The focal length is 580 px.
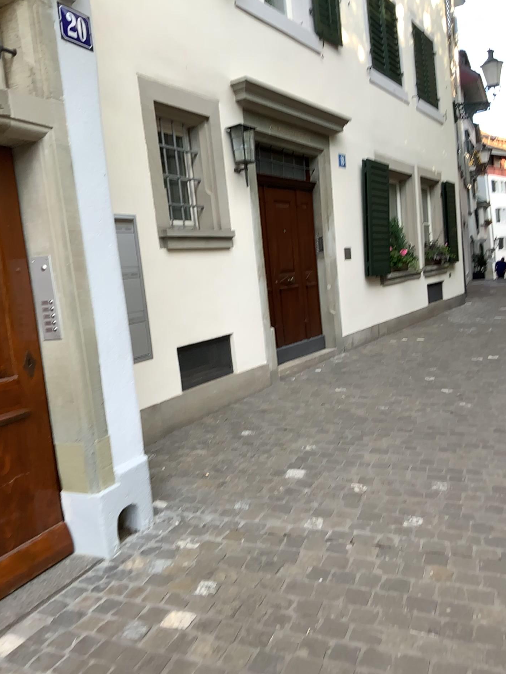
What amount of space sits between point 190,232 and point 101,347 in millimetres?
2213

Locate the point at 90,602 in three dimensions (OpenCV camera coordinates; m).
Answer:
(-0.63, 1.03, 2.25)

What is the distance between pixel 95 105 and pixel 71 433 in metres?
1.54

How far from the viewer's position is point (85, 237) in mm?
2585

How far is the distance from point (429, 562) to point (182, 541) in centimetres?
110

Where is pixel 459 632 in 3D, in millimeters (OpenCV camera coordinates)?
(681, 977, 1912)

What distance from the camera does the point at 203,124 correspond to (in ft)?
16.2

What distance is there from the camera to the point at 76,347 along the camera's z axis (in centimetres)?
254

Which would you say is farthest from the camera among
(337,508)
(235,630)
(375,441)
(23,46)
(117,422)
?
(375,441)

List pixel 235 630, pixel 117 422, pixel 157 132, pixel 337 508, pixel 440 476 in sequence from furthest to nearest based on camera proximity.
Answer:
pixel 157 132
pixel 440 476
pixel 337 508
pixel 117 422
pixel 235 630

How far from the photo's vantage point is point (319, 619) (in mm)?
2042

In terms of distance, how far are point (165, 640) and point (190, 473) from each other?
5.19ft

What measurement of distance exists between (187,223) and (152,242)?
0.59 meters

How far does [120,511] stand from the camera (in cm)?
283

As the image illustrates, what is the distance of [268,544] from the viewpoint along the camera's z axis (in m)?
2.61

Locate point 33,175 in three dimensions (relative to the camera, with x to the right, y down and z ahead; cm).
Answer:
(-91, -67, 237)

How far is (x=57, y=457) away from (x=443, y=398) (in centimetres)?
336

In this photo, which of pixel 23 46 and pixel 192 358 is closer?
pixel 23 46

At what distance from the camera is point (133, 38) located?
13.5 feet

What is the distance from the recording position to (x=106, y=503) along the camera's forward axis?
2.63m

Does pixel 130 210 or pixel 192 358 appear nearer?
pixel 130 210

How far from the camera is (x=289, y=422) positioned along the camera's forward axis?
442 cm
